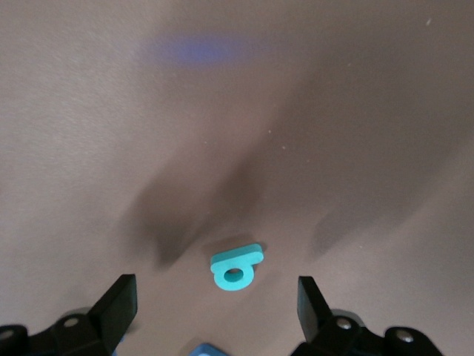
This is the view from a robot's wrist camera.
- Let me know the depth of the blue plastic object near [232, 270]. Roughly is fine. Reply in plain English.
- Estimated at 0.18 meters.
